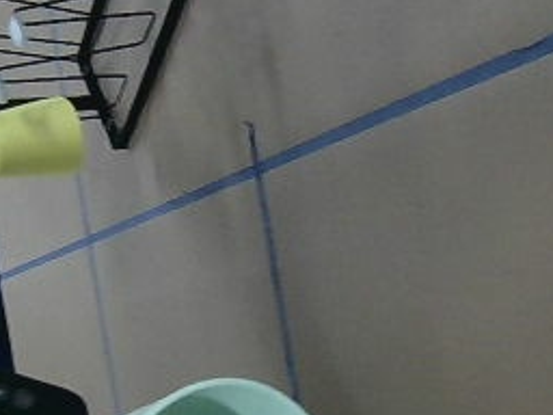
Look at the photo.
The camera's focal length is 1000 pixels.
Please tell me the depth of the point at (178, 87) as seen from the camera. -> Approximately 92.9 cm
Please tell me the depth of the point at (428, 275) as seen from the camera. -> Approximately 65.1 cm
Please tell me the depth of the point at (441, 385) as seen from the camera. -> Approximately 64.9 cm
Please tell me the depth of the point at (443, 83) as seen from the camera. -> Approximately 62.4 cm
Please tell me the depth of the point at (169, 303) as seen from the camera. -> Approximately 99.3 cm
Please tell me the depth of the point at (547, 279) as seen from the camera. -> Approximately 56.4 cm
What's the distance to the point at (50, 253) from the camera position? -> Approximately 129.3 cm
